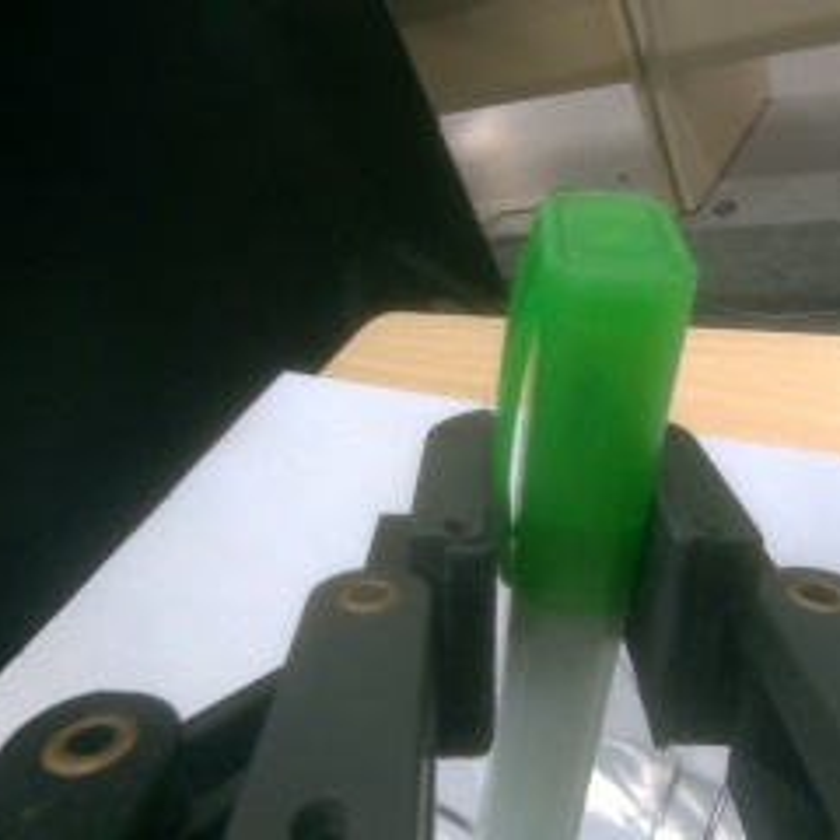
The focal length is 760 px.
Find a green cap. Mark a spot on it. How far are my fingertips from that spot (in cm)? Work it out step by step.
Where the fingertips would meet: at (545, 464), depth ~ 11.2 cm
Green cap: at (607, 274), depth ~ 7.2 cm
Ahead = object depth - fingertip depth = 7.2 - 11.2 = -4.0 cm
Right of the fingertips ~ 0.3 cm
Down from the fingertips ~ -2.0 cm
Distance = sqrt(ahead**2 + right**2 + down**2) = sqrt((-4.0)**2 + 0.3**2 + (-2.0)**2) = 4.5 cm
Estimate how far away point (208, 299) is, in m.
1.289
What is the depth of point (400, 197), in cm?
148.1
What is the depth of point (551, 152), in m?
2.379
